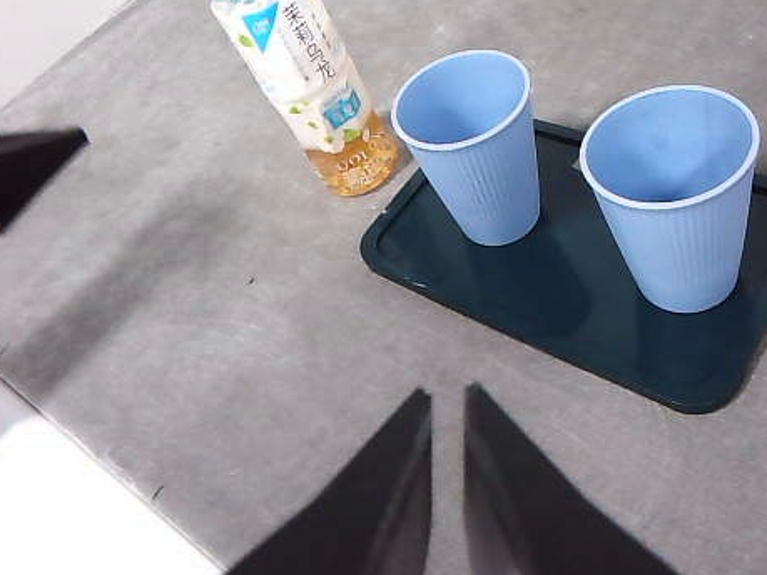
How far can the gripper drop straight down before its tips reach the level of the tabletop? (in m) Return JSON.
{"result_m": 0.271}
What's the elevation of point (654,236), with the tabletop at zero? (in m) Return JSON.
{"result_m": 0.082}
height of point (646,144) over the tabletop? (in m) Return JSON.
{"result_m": 0.080}
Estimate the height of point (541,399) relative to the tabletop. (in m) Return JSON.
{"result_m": 0.000}
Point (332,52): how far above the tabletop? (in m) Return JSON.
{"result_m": 0.120}
